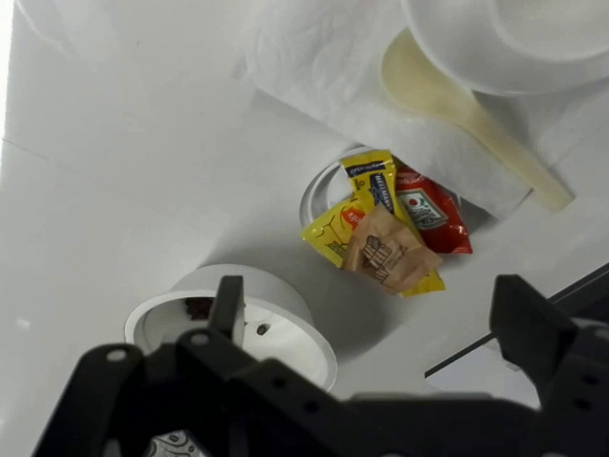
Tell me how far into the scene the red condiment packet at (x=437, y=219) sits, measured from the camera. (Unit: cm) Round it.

~27 centimeters

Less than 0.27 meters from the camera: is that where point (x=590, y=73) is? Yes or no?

yes

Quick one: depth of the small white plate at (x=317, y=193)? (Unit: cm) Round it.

~29 centimeters

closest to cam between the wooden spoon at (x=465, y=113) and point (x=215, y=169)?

the wooden spoon at (x=465, y=113)

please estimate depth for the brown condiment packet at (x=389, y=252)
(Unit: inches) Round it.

~11 inches

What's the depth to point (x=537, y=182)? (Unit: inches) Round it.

~10 inches

